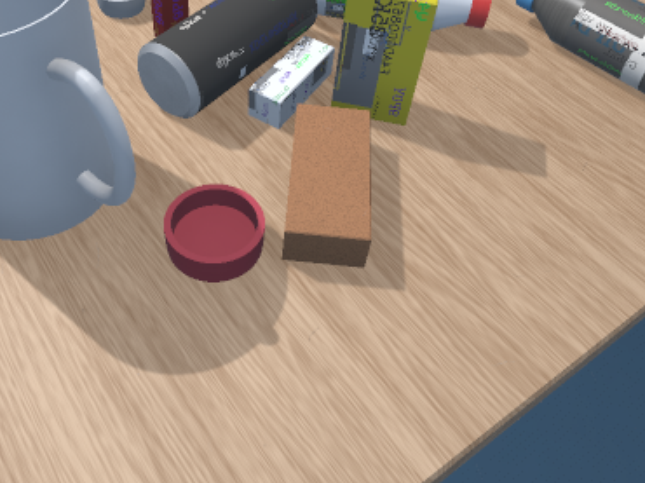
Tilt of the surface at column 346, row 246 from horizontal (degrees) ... 89
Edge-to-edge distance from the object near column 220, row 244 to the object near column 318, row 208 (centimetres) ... 1
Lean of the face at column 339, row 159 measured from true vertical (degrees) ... 90
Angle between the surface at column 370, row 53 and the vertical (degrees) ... 0
